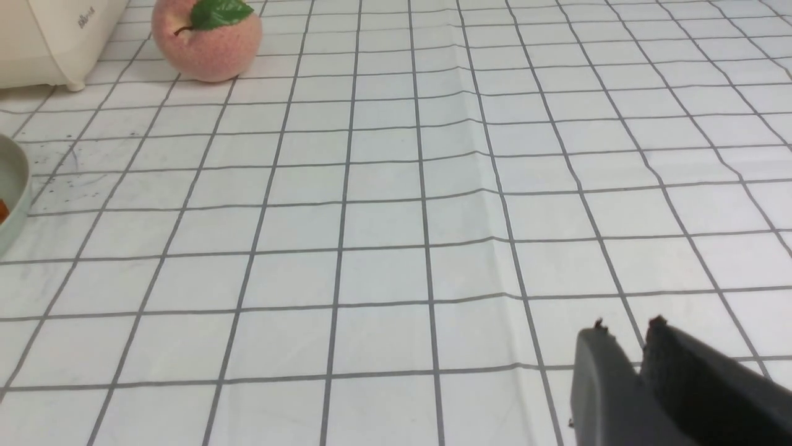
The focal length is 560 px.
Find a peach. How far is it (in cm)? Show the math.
Location: (208, 39)
Opposite edges: (155, 41), (260, 41)
Apparent size = 260 − 155 = 105 px
True size ≈ 7.5 cm
Depth = focal length × true size ÷ apparent size = 560 × 7.5 ÷ 105 = 40.0 cm
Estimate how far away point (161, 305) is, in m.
0.288
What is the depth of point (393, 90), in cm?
43.5
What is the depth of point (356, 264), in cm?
30.5
